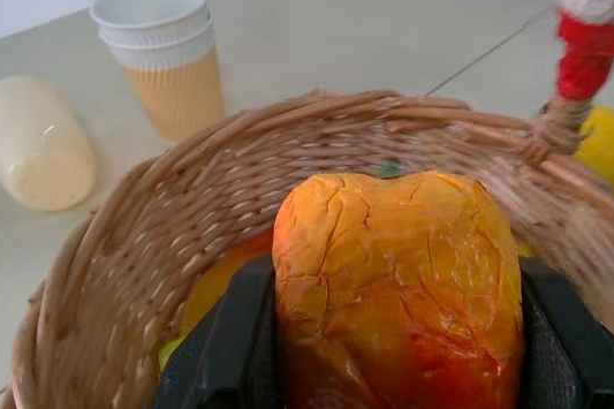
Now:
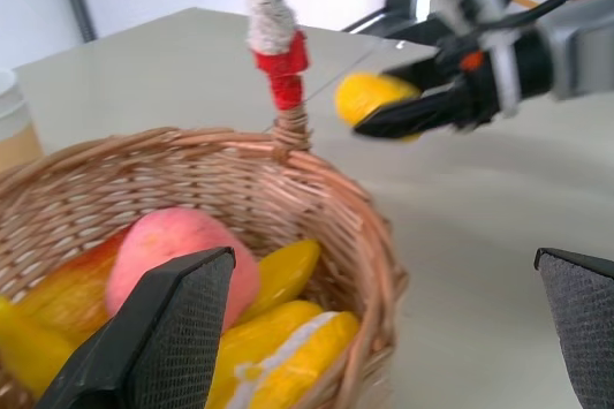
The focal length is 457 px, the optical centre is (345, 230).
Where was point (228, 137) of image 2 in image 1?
[462, 116]
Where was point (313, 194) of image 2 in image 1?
[559, 208]
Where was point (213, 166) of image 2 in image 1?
[427, 144]
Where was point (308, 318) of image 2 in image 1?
hidden
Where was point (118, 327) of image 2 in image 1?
on the gripper
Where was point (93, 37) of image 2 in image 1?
out of view
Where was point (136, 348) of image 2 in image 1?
on the gripper
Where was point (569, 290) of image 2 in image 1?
on the gripper
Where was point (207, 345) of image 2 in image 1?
on the gripper
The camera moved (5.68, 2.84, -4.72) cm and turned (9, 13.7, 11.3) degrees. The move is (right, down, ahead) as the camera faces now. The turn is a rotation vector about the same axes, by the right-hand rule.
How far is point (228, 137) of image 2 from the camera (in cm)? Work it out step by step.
Same point in image 1: (462, 116)
Lens distortion: small
Without the rotation = (462, 116) rotated by (-9, -13.7, -11.3) degrees = (333, 183)
Disparity in x = 333 - 228 = 105 px
Pixels from centre = 333 - 345 = -12 px
Depth = (focal length * move right - pixels from centre * move ahead) / disparity = (457 * 5.68 - (-12) * (-4.72)) / 105 = (2595.76 - 56.64) / 105 = 2539.12 / 105 = 24.2 cm
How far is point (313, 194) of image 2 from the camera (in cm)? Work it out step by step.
Same point in image 1: (559, 208)
Lens distortion: small
Without the rotation = (559, 208) rotated by (-9, -13.7, -11.3) degrees = (437, 251)
Disparity in x = 437 - 313 = 124 px
Pixels from centre = 437 - 345 = 92 px
Depth = (focal length * move right - pixels from centre * move ahead) / disparity = (457 * 5.68 - 92 * (-4.72)) / 124 = (2595.76 - (-434.24)) / 124 = 3030 / 124 = 24.4 cm
